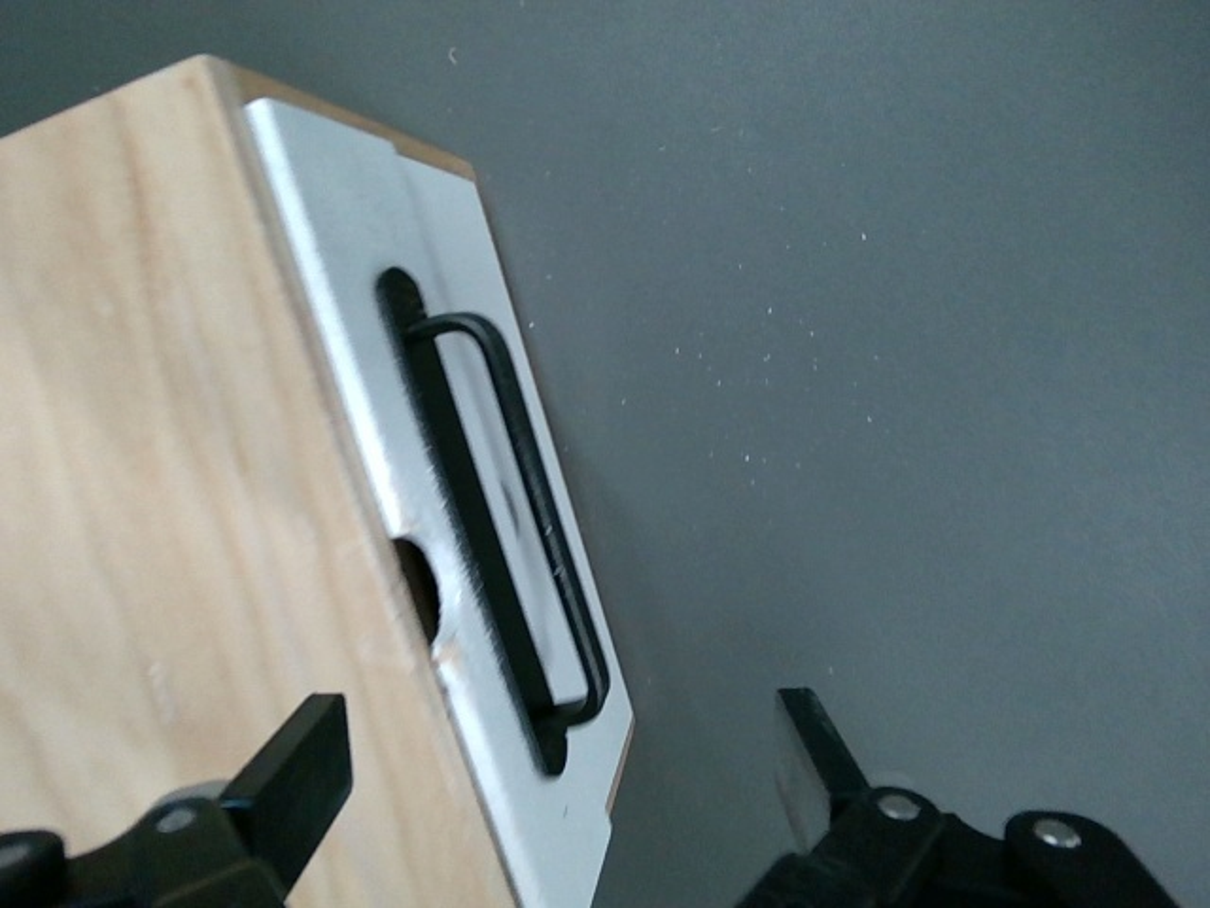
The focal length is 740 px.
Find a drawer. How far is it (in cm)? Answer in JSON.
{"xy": [362, 284], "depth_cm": 24.6}
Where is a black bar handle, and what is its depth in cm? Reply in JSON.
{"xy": [541, 496], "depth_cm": 26.7}
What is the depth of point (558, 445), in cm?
43.4
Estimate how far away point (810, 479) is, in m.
0.412
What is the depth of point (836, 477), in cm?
40.9
